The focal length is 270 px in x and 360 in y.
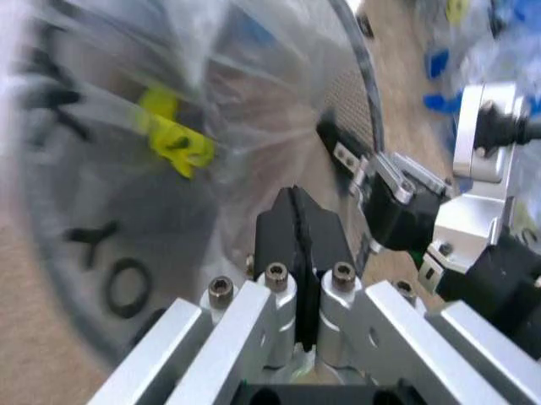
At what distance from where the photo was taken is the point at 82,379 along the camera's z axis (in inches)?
15.69

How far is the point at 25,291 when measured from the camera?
16.19 inches

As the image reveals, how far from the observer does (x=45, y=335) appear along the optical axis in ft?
1.320

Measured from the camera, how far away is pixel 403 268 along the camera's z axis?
61.4 centimetres

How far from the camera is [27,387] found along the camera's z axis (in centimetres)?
38.2

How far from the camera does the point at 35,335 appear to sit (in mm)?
400

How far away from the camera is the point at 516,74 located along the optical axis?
0.656 m

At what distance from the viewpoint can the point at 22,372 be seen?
385mm
